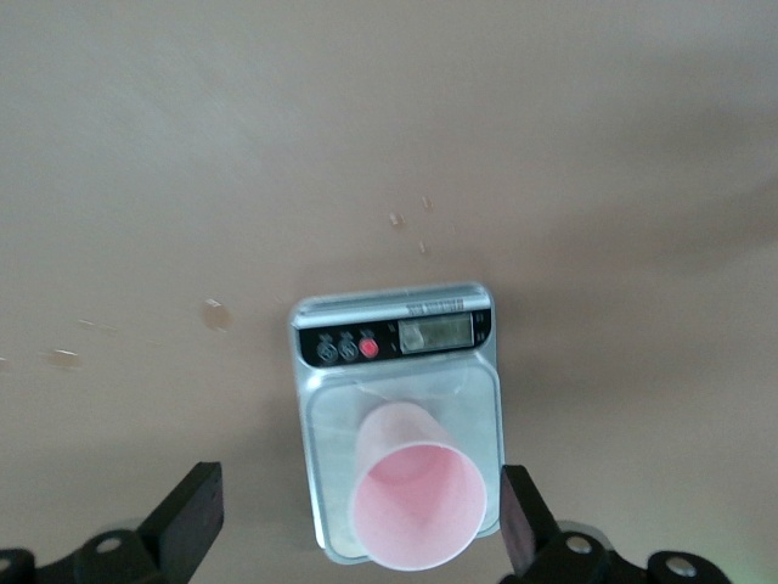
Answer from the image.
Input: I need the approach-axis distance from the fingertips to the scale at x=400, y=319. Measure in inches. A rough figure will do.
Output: Approximately 7in
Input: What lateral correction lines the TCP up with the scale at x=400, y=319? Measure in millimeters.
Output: 16mm right
